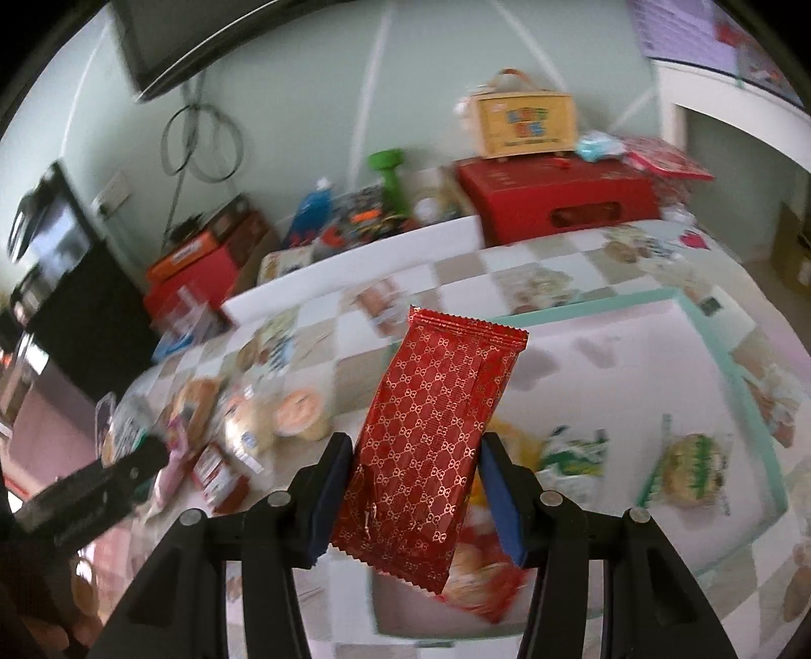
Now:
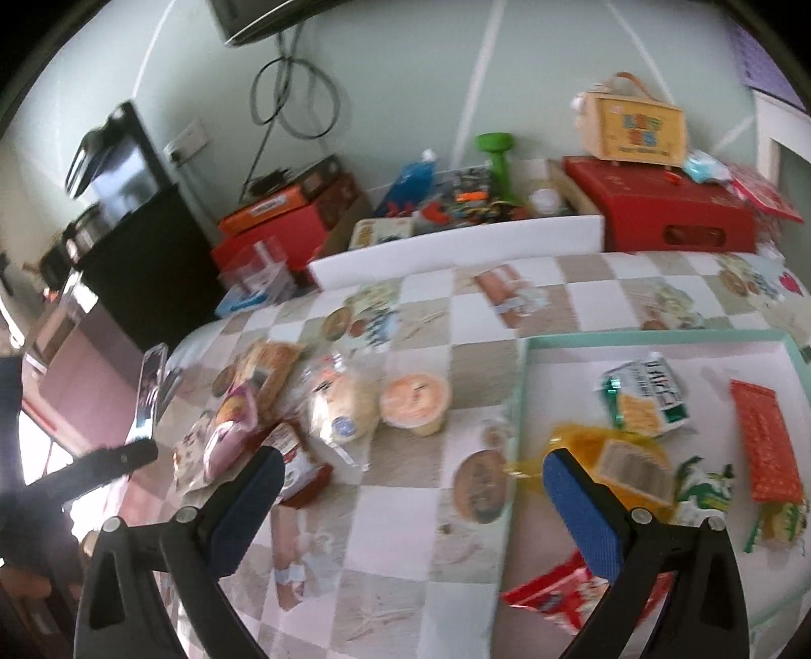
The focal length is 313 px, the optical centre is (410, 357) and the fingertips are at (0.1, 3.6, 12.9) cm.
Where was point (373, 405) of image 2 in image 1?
[269, 419]
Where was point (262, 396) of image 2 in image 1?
[192, 426]
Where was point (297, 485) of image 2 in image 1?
[221, 496]
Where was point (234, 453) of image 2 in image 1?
[176, 478]
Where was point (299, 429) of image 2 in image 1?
[220, 448]
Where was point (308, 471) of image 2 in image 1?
[228, 482]
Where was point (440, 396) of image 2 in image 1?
[316, 405]
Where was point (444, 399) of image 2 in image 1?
[320, 407]
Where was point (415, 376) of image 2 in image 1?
[298, 391]
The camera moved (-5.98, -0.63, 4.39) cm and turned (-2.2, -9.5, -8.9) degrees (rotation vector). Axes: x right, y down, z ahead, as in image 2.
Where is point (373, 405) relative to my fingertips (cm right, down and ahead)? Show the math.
Same point in image 1: (269, 419)
Lens distortion: too large to triangulate
Estimated depth ~ 22.2 cm
Right of the camera = (x - centre x) * depth / focal length = (373 - 410) * 22.2 / 313 = -2.6 cm
Down from the camera = (y - centre y) * depth / focal length = (405 - 357) * 22.2 / 313 = 3.4 cm
Offset = (right, down, depth) - fingertips = (-2.6, 3.4, 22.2) - (0.1, 3.6, 12.9) = (-2.7, -0.2, 9.3) cm
Would closing now pinch that exact spot? no
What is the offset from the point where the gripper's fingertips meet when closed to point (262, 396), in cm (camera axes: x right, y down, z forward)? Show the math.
Same point in image 1: (192, 426)
Lens distortion: too large to triangulate
Estimated depth ~ 27.6 cm
Right of the camera ~ -14.3 cm
Down from the camera ~ 3.7 cm
Offset = (right, down, depth) - fingertips = (-14.3, 3.7, 27.6) - (0.1, 3.6, 12.9) = (-14.4, 0.1, 14.7) cm
Would closing now pinch that exact spot? no
